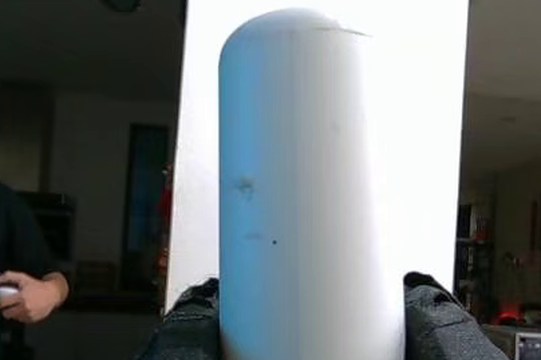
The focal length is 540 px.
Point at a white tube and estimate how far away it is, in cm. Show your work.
Pixel: (314, 233)
Edge pixels: (221, 289), (402, 289)
Size in the image = 402 - 221 = 181 px
True size ≈ 2.6 cm
Distance from the camera = focal length * true size / size in the image = 540 * 2.6 / 181 = 7.8 cm
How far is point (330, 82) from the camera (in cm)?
7.5
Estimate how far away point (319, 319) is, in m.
0.072
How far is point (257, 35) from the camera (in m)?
0.079
